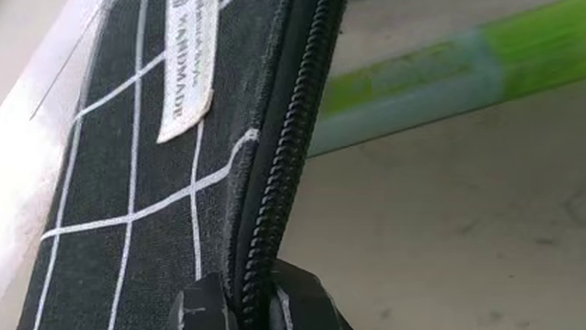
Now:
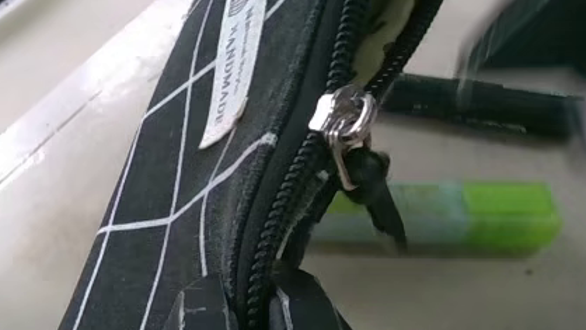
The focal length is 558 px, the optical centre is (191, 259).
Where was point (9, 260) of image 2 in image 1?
[9, 271]
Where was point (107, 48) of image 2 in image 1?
[61, 19]
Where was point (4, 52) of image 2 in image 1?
out of view
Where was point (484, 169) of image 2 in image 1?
[510, 2]
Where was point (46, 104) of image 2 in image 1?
[14, 98]
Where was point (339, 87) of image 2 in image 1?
moved
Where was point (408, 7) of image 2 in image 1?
moved
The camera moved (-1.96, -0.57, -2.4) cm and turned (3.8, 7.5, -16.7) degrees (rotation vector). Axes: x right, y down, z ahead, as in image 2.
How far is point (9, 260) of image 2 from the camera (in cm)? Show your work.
Match in image 1: (9, 271)
Lens distortion: small
Without the rotation = (9, 271) rotated by (-3.8, -7.5, 16.7) degrees = (-76, 243)
Parallax in x = -76 - 9 = -85 px
Pixels from centre = -76 - 191 = -267 px
Depth = (focal length × move right - pixels from centre × move ahead) / parallax = (558 × (-1.96) - (-267) × (-2.4)) / (-85) = (-1093.68 - 640.8) / (-85) = -1734.48 / (-85) = 20.4 cm
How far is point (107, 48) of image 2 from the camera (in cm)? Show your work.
Match in image 1: (61, 19)
Lens distortion: small
Without the rotation = (61, 19) rotated by (-3.8, -7.5, 16.7) degrees = (58, 17)
Parallax in x = 58 - 107 = -49 px
Pixels from centre = 58 - 191 = -133 px
Depth = (focal length × move right - pixels from centre × move ahead) / parallax = (558 × (-1.96) - (-133) × (-2.4)) / (-49) = (-1093.68 - 319.2) / (-49) = -1412.88 / (-49) = 28.8 cm
